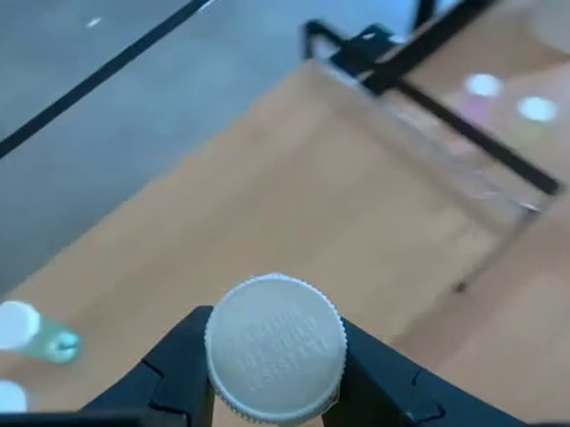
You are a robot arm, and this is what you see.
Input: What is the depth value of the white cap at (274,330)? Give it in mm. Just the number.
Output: 85
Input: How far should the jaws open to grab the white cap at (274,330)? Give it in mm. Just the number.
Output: 25
